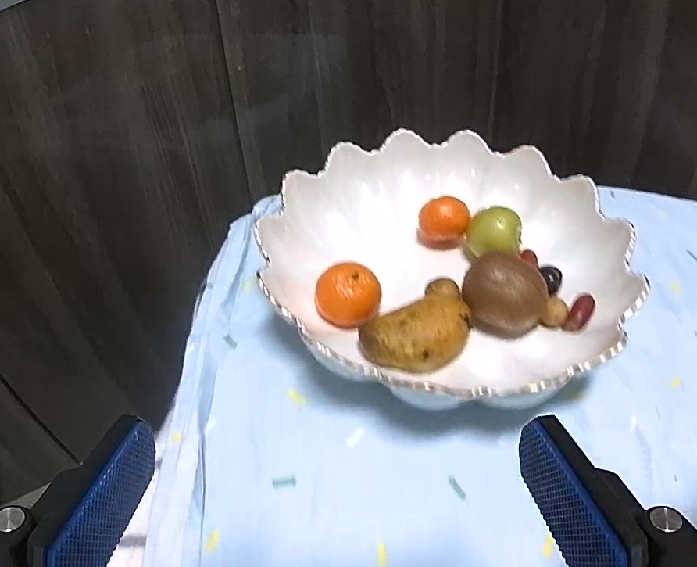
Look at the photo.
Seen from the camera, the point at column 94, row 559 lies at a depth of 71mm.
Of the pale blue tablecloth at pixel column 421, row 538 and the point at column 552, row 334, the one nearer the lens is the pale blue tablecloth at pixel column 421, row 538.
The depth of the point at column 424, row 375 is 309mm.
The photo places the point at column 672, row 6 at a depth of 401mm.
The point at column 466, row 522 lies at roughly 246mm from the camera.
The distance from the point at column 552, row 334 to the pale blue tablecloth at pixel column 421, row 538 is 175mm.
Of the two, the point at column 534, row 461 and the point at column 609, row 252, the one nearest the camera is the point at column 534, row 461.
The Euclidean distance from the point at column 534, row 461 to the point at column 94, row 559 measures 98mm.
